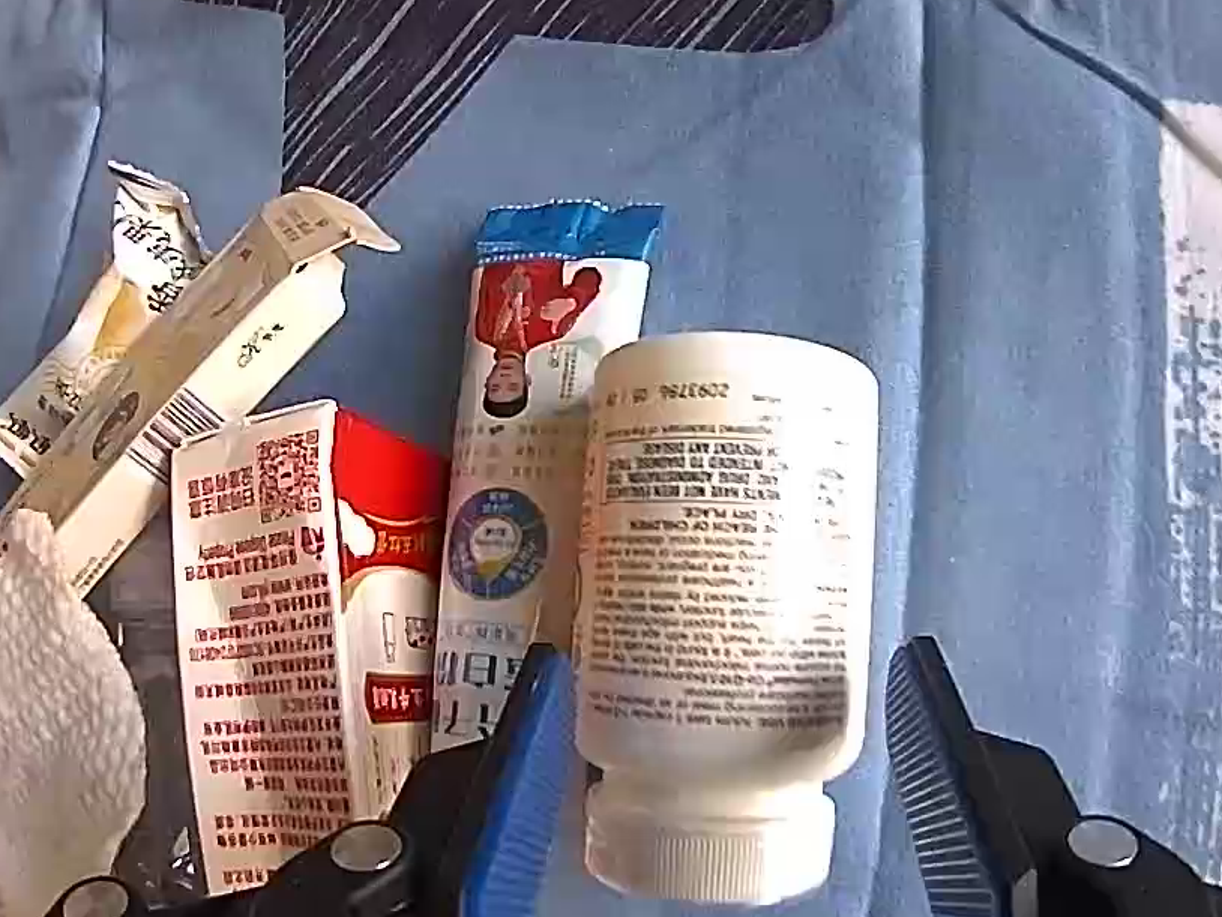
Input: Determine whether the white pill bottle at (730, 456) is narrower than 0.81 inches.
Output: nope
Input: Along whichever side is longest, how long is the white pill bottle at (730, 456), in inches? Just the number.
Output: 3.3
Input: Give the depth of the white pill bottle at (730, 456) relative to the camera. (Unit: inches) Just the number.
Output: 5.1
